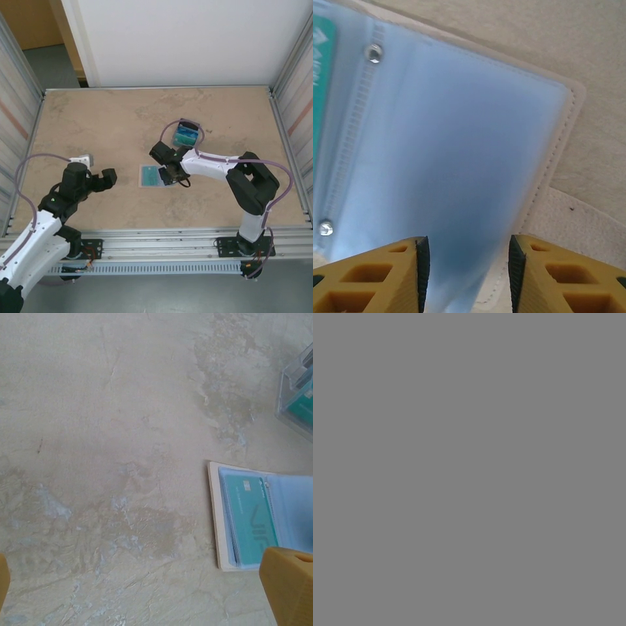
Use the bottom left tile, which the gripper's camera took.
Q1. How far ahead of the fingertips is the teal credit card seen at [248, 518], measured along the gripper's pointing direction?
A1. 132mm

Q2. Exercise: find the lateral displacement from the fingertips to the teal credit card seen at [248, 518].
A2. Right 114mm

